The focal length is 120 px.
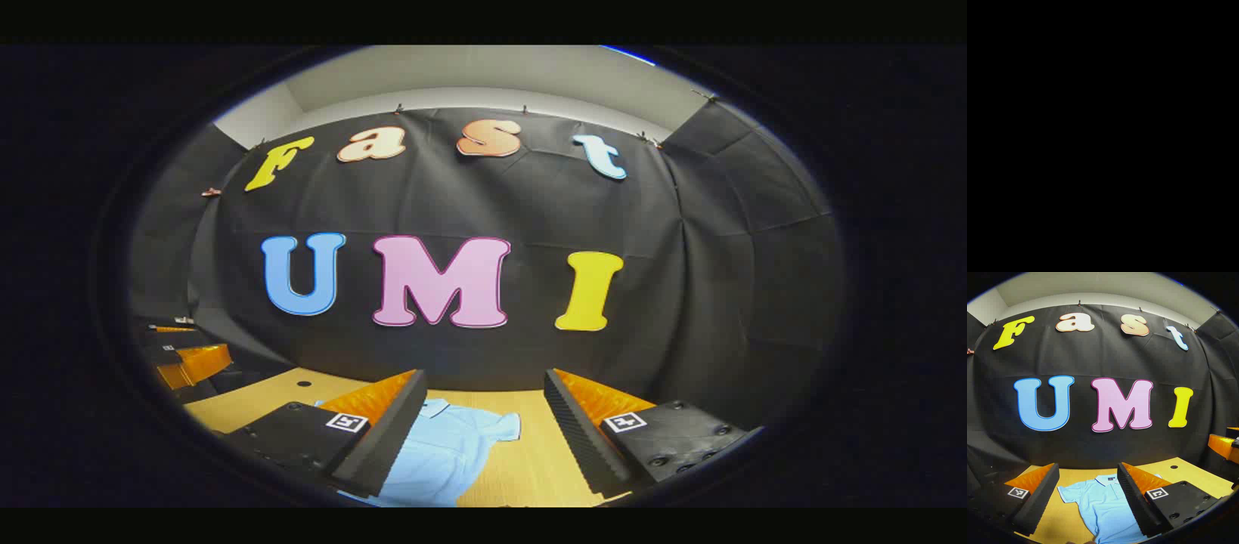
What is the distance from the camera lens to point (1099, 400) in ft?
2.007

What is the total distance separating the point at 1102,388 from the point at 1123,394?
0.119 metres

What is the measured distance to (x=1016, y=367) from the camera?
522 mm

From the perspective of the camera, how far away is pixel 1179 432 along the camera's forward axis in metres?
0.717

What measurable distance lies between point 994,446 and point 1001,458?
0.106m

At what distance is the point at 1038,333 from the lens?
0.533 meters

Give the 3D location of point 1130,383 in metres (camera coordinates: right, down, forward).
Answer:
(0.151, -0.151, 0.637)

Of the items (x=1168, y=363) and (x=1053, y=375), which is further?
(x=1168, y=363)

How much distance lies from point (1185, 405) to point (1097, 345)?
70.1 cm

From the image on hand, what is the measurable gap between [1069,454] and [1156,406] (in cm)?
59.6

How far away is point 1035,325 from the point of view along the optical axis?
52.2cm

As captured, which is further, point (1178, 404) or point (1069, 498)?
point (1178, 404)

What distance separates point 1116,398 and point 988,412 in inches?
30.64

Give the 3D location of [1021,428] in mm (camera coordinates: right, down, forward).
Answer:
(-436, 129, 549)

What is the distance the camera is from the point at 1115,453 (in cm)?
67.5

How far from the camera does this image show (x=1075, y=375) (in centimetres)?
59.1

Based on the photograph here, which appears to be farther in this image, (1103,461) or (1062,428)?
(1103,461)

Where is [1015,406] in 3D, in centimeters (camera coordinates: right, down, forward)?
(-46.4, -1.1, 53.3)

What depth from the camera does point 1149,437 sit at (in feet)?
2.240

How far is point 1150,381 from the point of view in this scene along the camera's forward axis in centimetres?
65.4

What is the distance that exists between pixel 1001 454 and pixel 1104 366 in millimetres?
865
